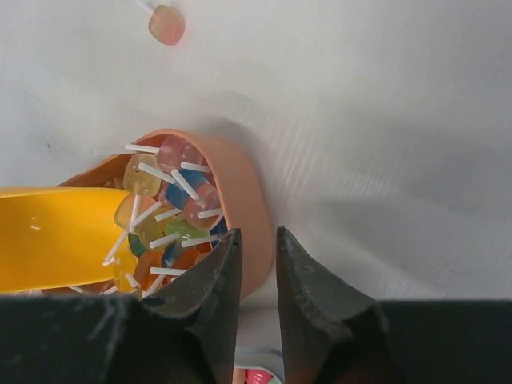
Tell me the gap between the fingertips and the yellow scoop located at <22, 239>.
It's 14.1 cm.
